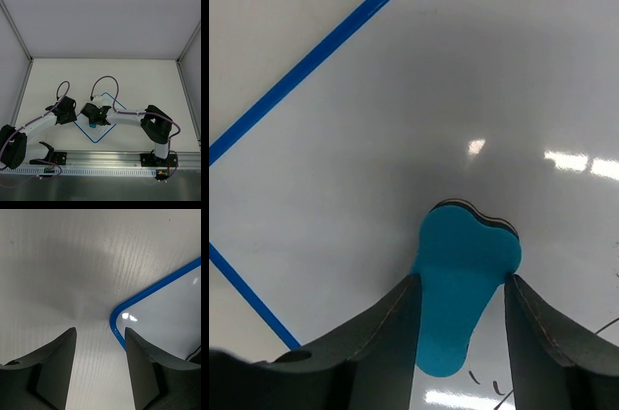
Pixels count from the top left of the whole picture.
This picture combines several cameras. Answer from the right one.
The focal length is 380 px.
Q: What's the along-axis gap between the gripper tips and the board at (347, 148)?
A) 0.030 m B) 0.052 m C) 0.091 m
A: B
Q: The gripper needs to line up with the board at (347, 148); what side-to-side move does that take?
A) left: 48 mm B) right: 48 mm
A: A
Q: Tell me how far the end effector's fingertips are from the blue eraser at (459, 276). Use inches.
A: 0.3 in
